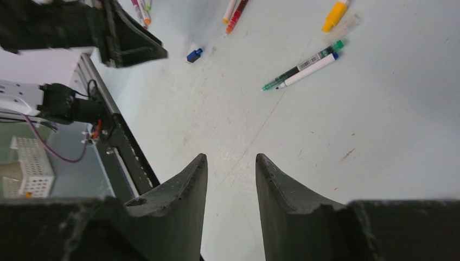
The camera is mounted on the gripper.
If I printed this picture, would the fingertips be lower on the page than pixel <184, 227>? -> No.
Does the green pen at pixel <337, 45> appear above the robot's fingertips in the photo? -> Yes.
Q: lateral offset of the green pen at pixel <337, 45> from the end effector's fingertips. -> Estimate: 128 millimetres right.
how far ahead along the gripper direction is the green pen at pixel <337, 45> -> 175 millimetres ahead.
